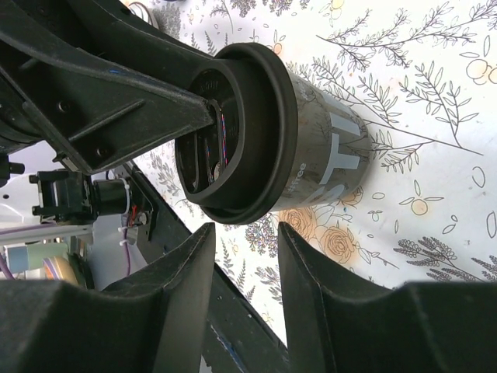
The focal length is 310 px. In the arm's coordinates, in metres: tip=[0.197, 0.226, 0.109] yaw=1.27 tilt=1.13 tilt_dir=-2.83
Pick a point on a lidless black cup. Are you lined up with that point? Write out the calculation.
Lidless black cup: pixel (283, 148)
Going straight down, the gripper lands at: (356, 213)
Error right in the image ≈ 0.027 m (measured in the arm's xy plane; from this camera angle, the point appears left of the landing spot)
Error up in the image ≈ 0.037 m
Image right, in the arm's axes = (cos(yaw), sin(yaw)) = (cos(1.27), sin(1.27)) = (0.296, 0.955)
Image up, in the arm's axes = (-sin(yaw), cos(yaw)) = (-0.955, 0.296)
Move = error right × image right + error up × image up = 0.027 × (0.296, 0.955) + 0.037 × (-0.955, 0.296) = (-0.027, 0.037) m
Goal = tip + move = (0.197, 0.226) + (-0.027, 0.037) = (0.170, 0.263) m
Distance to move = √((-0.027)² + 0.037²) = 0.046 m
Lined up (within 0.02 m)? 0.046 ≥ 0.02, so no
